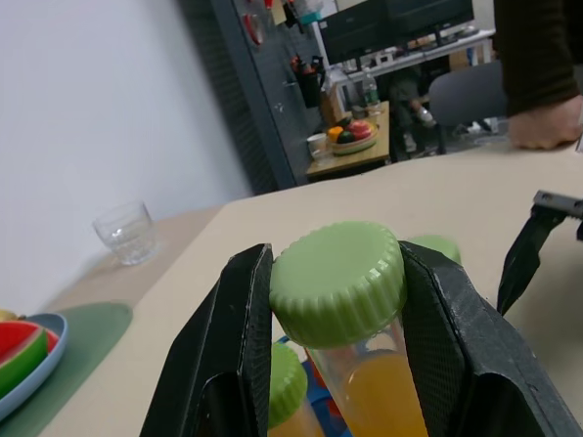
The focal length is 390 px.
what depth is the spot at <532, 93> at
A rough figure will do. The depth is 19 in.
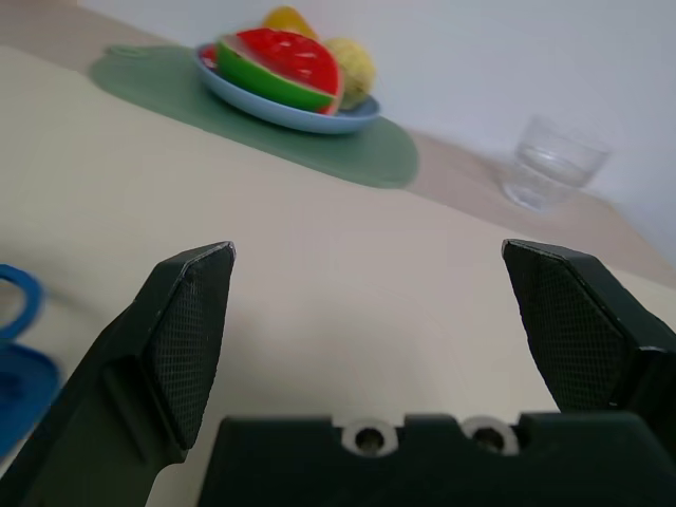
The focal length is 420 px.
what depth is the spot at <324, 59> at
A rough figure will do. The depth is 16 in.
